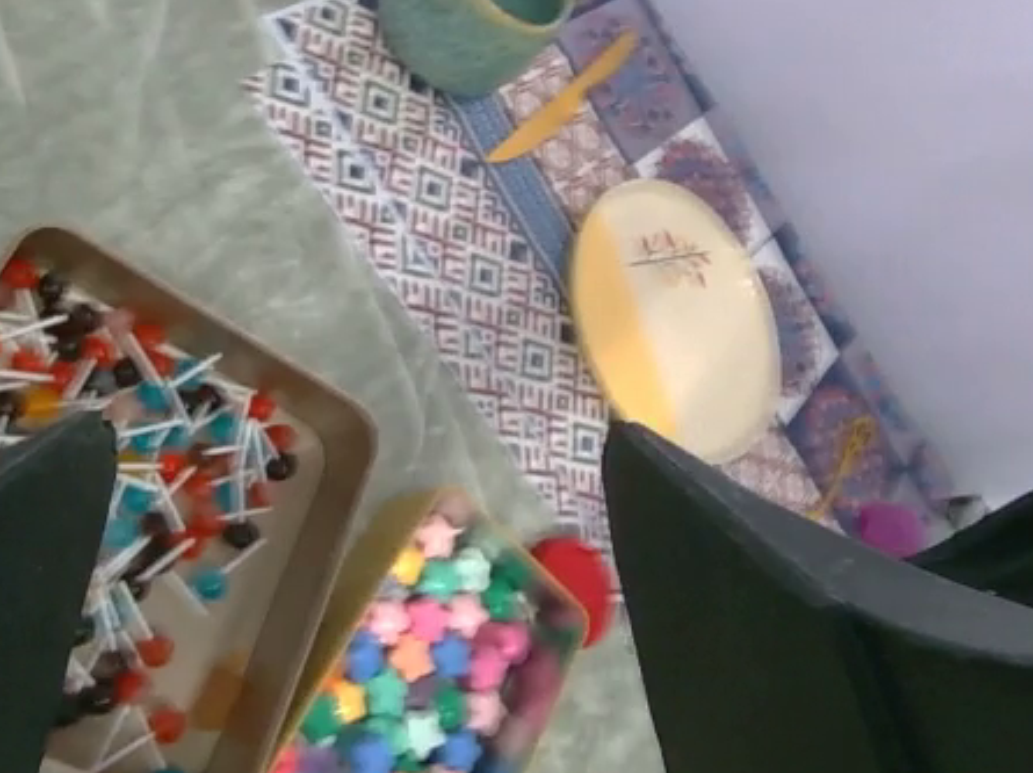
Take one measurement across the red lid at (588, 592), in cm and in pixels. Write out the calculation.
Physical size ≈ 6.0 cm
Edge pixels: (556, 536), (607, 625)
Apparent size = sqrt((607 - 556)^2 + (625 - 536)^2) = 103 px
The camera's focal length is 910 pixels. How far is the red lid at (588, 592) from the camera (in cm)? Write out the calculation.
Distance = focal length * physical size / apparent size = 910 * 6.0 / 103 = 53.0 cm
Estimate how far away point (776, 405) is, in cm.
69.8
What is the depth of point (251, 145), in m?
0.496
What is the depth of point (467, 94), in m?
0.575
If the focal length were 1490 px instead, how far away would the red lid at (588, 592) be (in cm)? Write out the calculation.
Distance = focal length * physical size / apparent size = 1490 * 6.0 / 103 = 86.8 cm
